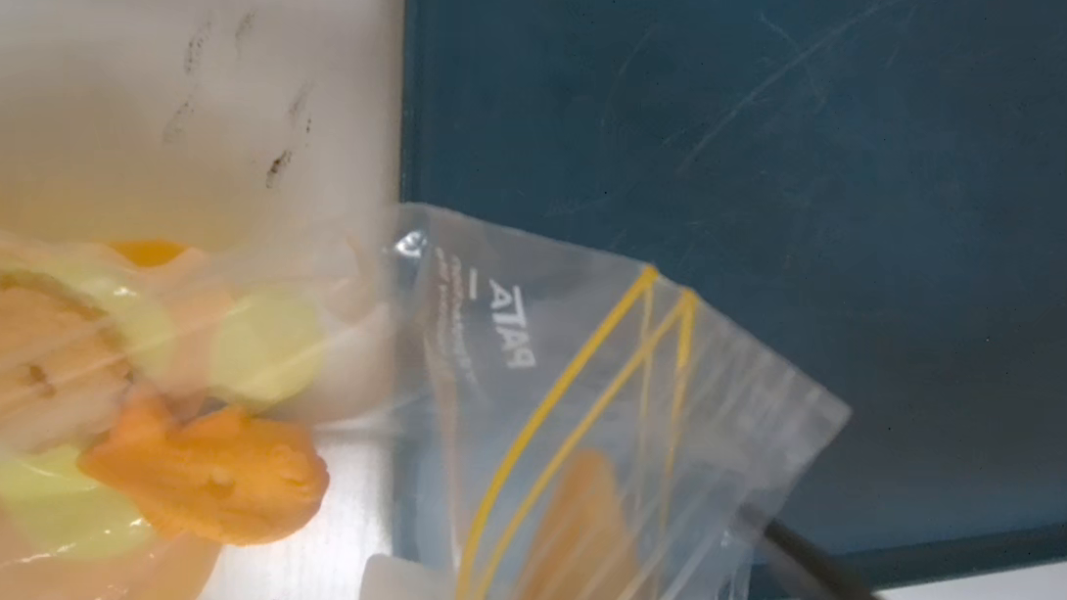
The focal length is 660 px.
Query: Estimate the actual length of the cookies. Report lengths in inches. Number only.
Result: 2.3
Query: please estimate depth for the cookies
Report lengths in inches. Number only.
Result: 6.4
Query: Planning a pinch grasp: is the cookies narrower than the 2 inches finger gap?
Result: yep
